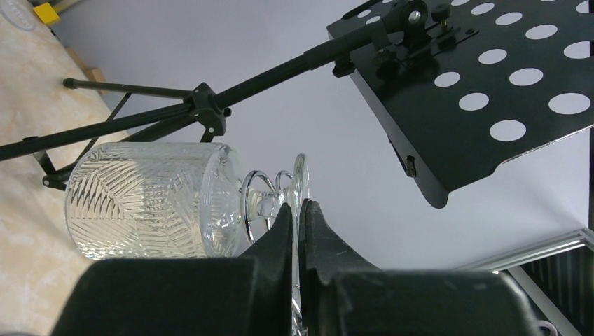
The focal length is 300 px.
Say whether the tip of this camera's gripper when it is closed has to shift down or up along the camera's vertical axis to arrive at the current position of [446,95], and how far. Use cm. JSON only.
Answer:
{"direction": "up", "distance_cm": 8.5}

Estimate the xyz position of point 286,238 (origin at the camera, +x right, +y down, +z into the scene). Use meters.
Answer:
(-0.005, 0.022, 0.095)

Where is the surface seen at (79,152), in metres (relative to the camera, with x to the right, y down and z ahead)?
(-0.361, -0.026, 0.485)

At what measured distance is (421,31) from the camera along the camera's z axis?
1.067 feet

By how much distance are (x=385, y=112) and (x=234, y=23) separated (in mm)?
426

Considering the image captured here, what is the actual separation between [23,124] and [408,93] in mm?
504

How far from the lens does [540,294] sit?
358.1 centimetres

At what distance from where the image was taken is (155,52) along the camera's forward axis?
1.996 feet

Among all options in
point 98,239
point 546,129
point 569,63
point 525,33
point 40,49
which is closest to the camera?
point 98,239

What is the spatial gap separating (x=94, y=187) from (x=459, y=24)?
0.371m

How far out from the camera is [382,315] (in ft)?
0.100

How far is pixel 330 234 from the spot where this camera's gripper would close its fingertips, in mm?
50

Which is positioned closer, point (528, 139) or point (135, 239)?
point (135, 239)

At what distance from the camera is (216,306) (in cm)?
3.1

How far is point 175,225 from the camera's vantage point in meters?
0.119

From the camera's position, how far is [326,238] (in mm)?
95

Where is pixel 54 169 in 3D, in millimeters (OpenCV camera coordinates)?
(-326, 2, 394)

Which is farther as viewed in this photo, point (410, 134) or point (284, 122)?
point (284, 122)

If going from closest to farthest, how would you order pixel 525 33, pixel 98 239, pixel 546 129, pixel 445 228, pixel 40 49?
pixel 98 239 → pixel 546 129 → pixel 525 33 → pixel 40 49 → pixel 445 228

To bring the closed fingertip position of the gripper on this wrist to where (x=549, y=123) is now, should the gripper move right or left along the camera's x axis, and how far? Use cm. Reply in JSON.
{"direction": "right", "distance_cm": 17.3}

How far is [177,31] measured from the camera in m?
0.592

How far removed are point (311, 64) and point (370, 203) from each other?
523 mm

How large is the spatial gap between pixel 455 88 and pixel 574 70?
0.266 feet

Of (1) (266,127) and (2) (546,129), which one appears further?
(1) (266,127)

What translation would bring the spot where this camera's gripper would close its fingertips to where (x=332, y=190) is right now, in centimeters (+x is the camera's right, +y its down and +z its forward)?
(7.7, 3.8, 61.7)

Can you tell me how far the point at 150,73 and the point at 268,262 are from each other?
2.192ft

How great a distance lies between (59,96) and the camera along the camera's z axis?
1.599 feet
